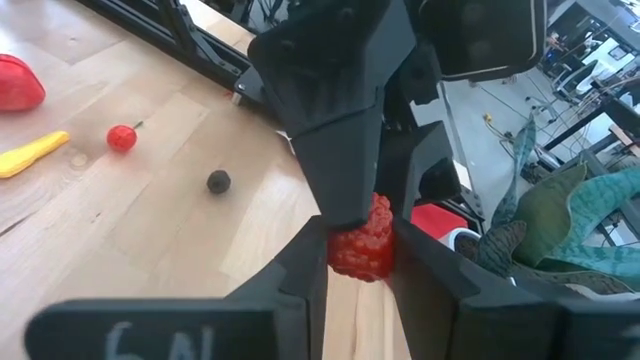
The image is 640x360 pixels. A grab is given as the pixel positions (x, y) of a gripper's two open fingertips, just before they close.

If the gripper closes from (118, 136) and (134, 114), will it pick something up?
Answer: No

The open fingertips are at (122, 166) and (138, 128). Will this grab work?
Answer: Yes

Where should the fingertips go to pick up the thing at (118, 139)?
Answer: [[83, 140], [155, 147]]

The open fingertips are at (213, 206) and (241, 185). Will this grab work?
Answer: No

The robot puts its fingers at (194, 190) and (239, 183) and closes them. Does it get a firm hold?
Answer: Yes

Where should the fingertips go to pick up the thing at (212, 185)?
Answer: [[197, 176], [236, 193]]

